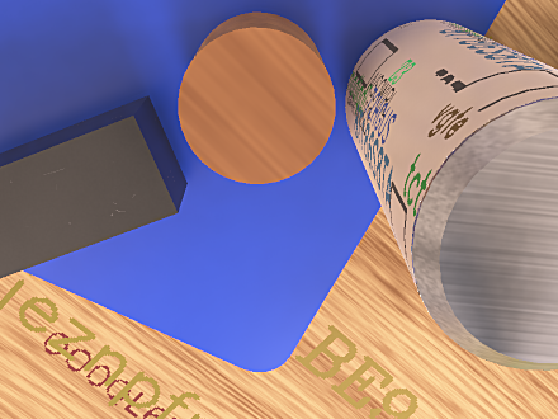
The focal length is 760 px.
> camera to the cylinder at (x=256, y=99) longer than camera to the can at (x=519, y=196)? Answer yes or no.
Yes
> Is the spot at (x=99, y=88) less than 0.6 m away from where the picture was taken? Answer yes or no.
Yes
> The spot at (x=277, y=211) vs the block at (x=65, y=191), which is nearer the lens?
The block at (x=65, y=191) is nearer the lens.
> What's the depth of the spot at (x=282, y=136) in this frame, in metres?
About 0.217 m.
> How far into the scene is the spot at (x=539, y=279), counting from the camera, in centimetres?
Its depth is about 13.5 cm.
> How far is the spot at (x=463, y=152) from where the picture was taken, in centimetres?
It's roughly 13.0 cm from the lens.
